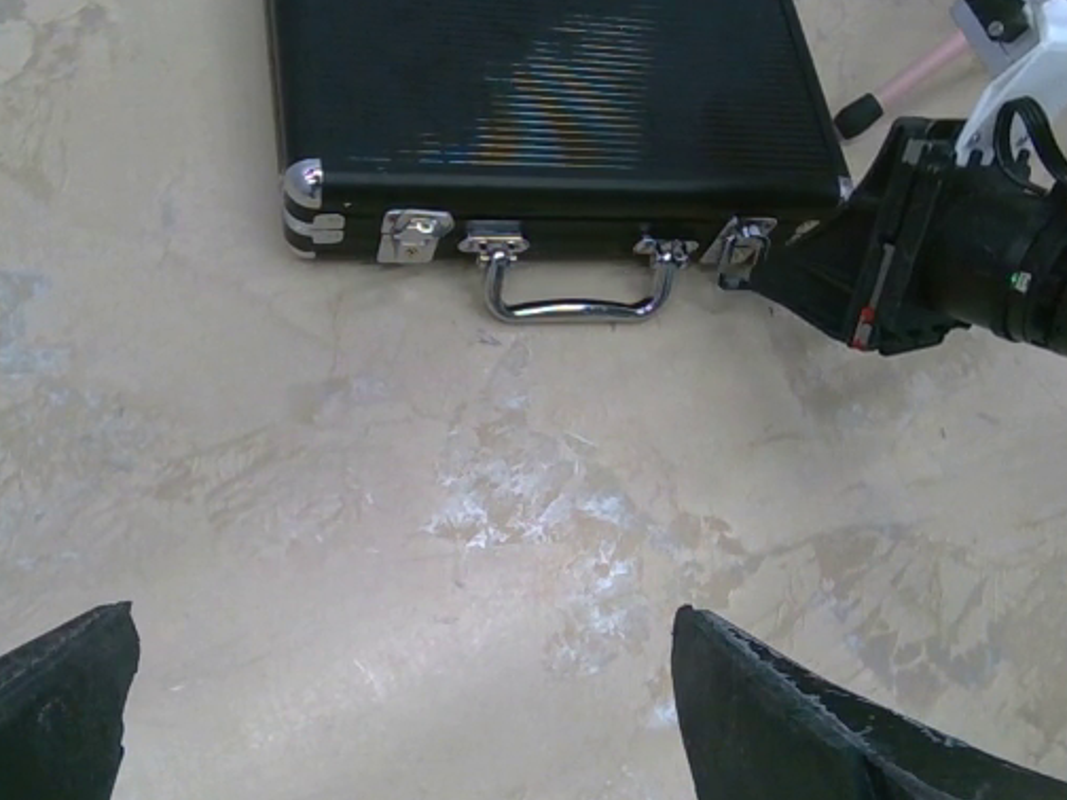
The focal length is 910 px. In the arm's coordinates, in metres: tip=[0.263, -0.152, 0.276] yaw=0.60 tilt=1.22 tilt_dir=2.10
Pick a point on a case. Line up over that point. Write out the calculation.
Case: at (547, 66)
Where the gripper would land: (302, 752)
Offset right in the picture: about 0.097 m
Offset up in the picture: about 0.328 m
Picture right, in the arm's axes = (cos(yaw), sin(yaw)) = (cos(0.60), sin(0.60)) = (0.825, 0.565)
Picture up, in the arm's axes = (-sin(yaw), cos(yaw)) = (-0.565, 0.825)
Move = offset right * picture right + offset up * picture up = 0.097 * (0.825, 0.565) + 0.328 * (-0.565, 0.825) = (-0.105, 0.325) m
New position = tip + move = (0.263, -0.152) + (-0.105, 0.325) = (0.158, 0.173) m
Distance to move = sqrt((-0.105)^2 + 0.325^2) = 0.342 m
Already lined up (within 0.02 m)? 0.342 >= 0.02, so no
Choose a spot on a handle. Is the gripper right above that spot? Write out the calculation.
Handle: at (579, 312)
Where the gripper would land: (302, 752)
Offset right in the picture: about 0.129 m
Offset up in the picture: about 0.224 m
Picture right, in the arm's axes = (cos(yaw), sin(yaw)) = (cos(0.60), sin(0.60)) = (0.825, 0.565)
Picture up, in the arm's axes = (-sin(yaw), cos(yaw)) = (-0.565, 0.825)
Move = offset right * picture right + offset up * picture up = 0.129 * (0.825, 0.565) + 0.224 * (-0.565, 0.825) = (-0.020, 0.258) m
New position = tip + move = (0.263, -0.152) + (-0.020, 0.258) = (0.243, 0.106) m
Distance to move = sqrt((-0.020)^2 + 0.258^2) = 0.259 m
Lined up (within 0.02 m)? 0.259 >= 0.02, so no
